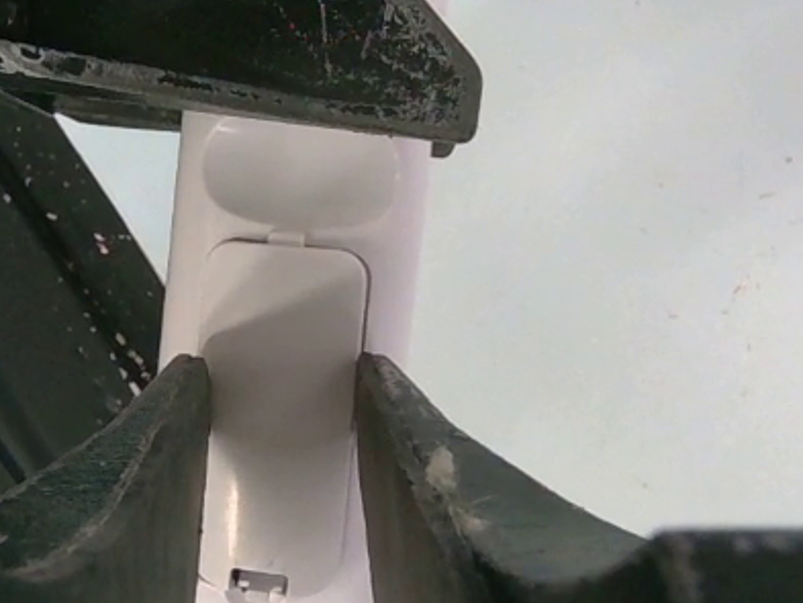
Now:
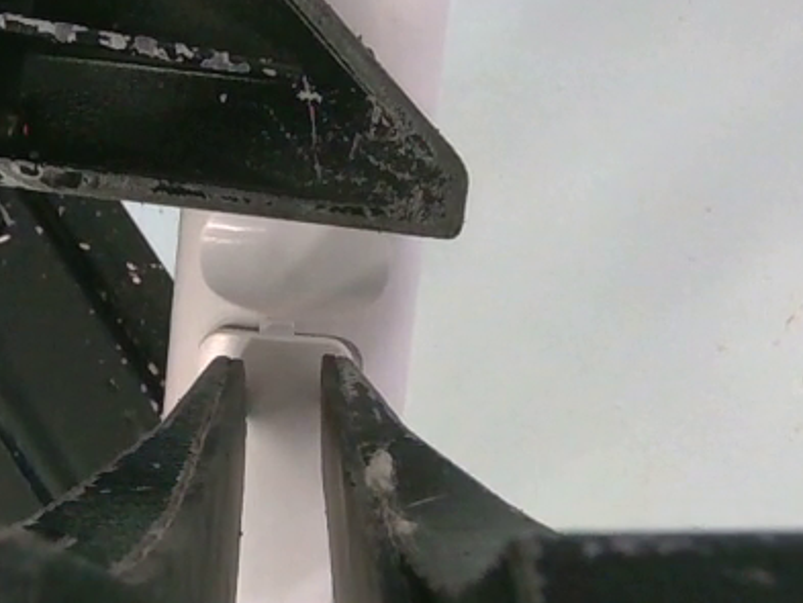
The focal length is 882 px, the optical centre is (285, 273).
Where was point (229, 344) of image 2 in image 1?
[234, 259]
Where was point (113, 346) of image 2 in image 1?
[81, 314]
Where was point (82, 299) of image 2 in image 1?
[50, 267]
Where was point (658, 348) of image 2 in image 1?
[614, 317]
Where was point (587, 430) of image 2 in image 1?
[546, 395]
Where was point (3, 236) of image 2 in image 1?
out of view
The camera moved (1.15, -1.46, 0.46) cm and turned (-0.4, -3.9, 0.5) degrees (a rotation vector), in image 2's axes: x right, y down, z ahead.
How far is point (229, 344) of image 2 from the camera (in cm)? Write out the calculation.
In image 1: (234, 259)
Lens distortion: small
Corrected for the turn = (234, 259) rotated by (0.4, 3.9, -0.5) degrees = (294, 253)
Shift in y = 253 - 344 = -91 px
Pixels from centre = 253 - 273 = -20 px
Depth = (focal length × move down - pixels from centre × move ahead) / shift = (882 × (-1.46) - (-20) × 0.46) / (-91) = (-1287.72 - (-9.2)) / (-91) = -1278.52 / (-91) = 14.0 cm
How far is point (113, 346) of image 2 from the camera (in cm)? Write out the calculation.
In image 1: (81, 314)
Lens distortion: small
Corrected for the turn = (81, 314) rotated by (0.4, 3.9, -0.5) degrees = (144, 309)
Shift in y = 309 - 346 = -37 px
Pixels from centre = 309 - 273 = 36 px
Depth = (focal length × move down - pixels from centre × move ahead) / shift = (882 × (-1.46) - 36 × 0.46) / (-37) = (-1287.72 - 16.56) / (-37) = -1304.28 / (-37) = 35.3 cm
